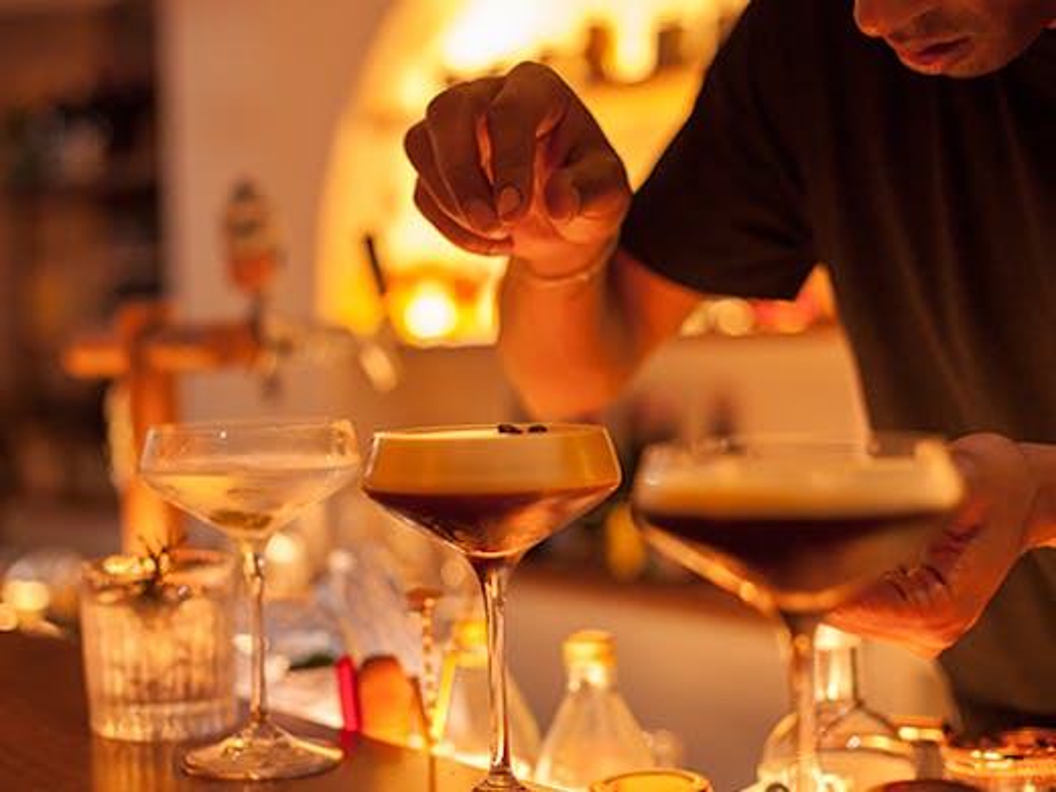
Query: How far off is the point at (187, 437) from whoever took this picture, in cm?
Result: From the lens, the point at (187, 437) is about 110.0 cm away.
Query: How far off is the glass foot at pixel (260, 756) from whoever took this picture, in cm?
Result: From the lens, the glass foot at pixel (260, 756) is about 106.3 cm away.
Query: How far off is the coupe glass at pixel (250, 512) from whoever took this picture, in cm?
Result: From the lens, the coupe glass at pixel (250, 512) is about 109.7 cm away.
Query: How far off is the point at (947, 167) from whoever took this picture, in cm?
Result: From the lens, the point at (947, 167) is about 130.0 cm away.
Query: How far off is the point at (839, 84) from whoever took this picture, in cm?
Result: From the lens, the point at (839, 84) is about 137.4 cm away.
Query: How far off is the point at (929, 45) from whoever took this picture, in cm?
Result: From the lens, the point at (929, 45) is about 113.8 cm away.
